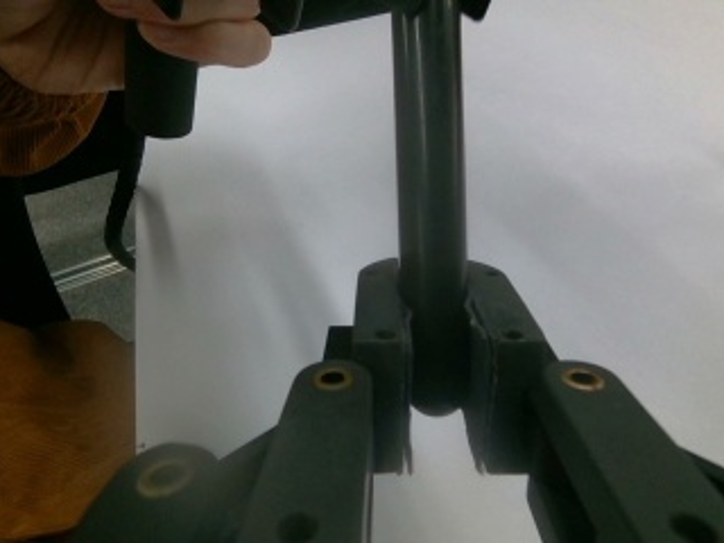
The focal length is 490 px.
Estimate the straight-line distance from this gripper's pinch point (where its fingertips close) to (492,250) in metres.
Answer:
0.129

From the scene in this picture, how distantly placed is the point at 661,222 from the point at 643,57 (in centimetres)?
19.4

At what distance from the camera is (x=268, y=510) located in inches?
1.90

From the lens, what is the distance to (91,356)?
1.028 ft

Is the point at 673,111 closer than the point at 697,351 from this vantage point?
No

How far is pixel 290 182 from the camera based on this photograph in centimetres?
29.5

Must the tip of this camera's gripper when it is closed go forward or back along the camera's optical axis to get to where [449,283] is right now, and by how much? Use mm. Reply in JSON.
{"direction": "back", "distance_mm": 30}

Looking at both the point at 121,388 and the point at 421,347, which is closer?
the point at 421,347

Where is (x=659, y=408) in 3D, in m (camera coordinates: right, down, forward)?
(0.103, 0.047, 0.165)

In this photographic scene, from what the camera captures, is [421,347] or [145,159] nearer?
[421,347]

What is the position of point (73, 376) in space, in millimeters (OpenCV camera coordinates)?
(-171, 62, 298)

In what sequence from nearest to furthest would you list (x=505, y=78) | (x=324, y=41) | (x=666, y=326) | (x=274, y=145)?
(x=666, y=326), (x=274, y=145), (x=505, y=78), (x=324, y=41)

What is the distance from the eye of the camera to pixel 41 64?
17.6cm

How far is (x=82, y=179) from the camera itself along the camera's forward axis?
154.7 cm

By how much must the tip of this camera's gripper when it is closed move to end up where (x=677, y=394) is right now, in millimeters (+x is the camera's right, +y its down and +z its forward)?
(97, 37, 55)

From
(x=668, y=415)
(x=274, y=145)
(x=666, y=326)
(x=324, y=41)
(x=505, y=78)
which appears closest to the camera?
(x=668, y=415)

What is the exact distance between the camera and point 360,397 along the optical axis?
0.065 metres

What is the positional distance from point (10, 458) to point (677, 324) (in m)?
0.297

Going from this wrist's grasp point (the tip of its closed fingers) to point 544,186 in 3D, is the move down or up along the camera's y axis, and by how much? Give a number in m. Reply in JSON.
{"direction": "up", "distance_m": 0.052}

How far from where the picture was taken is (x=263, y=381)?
196 millimetres

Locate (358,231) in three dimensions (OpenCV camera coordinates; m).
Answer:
(-0.001, -0.020, 0.254)

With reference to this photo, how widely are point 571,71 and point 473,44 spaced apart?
0.302 ft

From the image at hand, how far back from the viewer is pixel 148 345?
21.8cm

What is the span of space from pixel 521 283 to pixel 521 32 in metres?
0.295

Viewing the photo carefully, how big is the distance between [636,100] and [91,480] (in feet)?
1.233

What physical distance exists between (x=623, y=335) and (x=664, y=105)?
0.196 m

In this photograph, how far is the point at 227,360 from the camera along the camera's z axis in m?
0.206
